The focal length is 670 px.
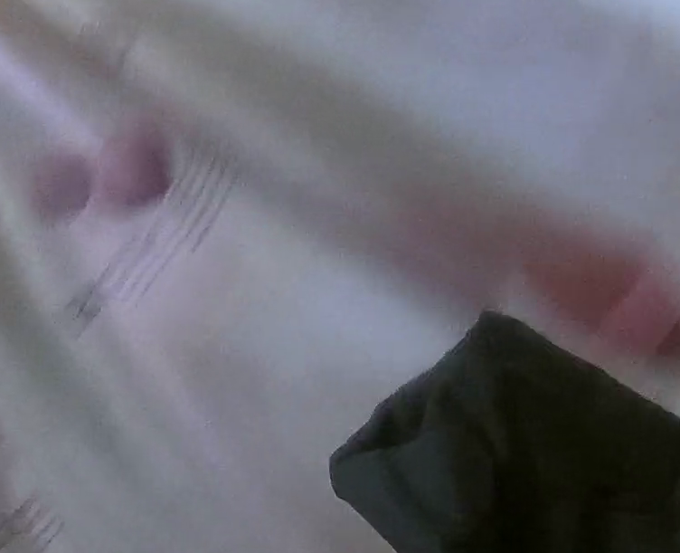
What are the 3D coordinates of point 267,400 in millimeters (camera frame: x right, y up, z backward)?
(-54, -88, -489)

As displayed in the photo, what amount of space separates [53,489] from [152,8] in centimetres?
41.7

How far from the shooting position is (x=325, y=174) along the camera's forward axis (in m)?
0.392

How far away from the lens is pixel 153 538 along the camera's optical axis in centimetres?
52.1

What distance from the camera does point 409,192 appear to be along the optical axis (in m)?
0.377

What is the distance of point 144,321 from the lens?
563 millimetres

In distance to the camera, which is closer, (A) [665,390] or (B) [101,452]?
(A) [665,390]

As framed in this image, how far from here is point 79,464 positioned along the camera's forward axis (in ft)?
1.839

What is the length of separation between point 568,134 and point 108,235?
437 millimetres

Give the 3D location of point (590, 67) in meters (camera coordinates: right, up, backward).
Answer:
(0.135, 0.125, -0.358)

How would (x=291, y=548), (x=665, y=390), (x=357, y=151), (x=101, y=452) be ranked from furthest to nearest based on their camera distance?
1. (x=101, y=452)
2. (x=291, y=548)
3. (x=357, y=151)
4. (x=665, y=390)

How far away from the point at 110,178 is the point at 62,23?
0.161 metres

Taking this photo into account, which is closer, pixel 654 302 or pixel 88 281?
pixel 654 302

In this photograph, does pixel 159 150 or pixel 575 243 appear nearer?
pixel 575 243

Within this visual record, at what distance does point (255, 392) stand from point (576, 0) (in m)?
0.344

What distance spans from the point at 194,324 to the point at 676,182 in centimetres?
36.2

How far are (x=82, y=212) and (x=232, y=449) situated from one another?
1.010ft

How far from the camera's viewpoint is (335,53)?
0.428 m

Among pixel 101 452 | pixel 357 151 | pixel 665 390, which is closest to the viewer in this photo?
pixel 665 390

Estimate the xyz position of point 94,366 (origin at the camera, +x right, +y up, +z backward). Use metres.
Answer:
(-0.223, -0.070, -0.581)

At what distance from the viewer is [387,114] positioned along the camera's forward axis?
40.8 centimetres

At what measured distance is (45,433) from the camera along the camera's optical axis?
0.583 m

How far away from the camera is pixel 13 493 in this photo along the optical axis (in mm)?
748
